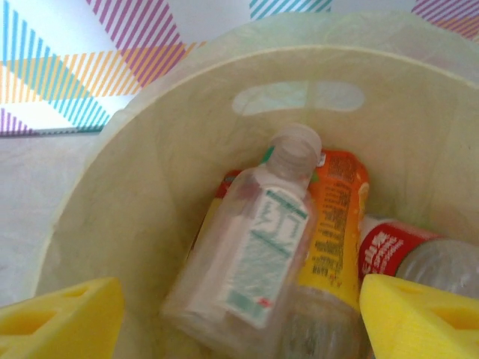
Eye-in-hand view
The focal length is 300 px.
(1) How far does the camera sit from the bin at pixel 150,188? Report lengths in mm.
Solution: 210
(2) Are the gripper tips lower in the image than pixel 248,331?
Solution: no
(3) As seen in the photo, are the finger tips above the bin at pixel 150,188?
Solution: no
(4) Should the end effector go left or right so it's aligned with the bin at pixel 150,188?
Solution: left
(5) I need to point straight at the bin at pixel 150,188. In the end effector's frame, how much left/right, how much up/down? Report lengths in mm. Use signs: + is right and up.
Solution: [-63, -25]
